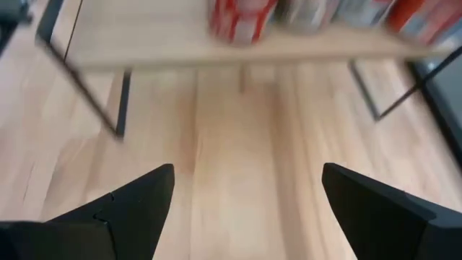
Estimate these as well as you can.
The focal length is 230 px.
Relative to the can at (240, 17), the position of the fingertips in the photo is lower.
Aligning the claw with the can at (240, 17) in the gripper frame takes 0.001m to the left and 0.078m up.
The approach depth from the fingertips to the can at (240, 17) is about 0.139m.
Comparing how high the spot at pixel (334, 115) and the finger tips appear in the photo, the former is higher.
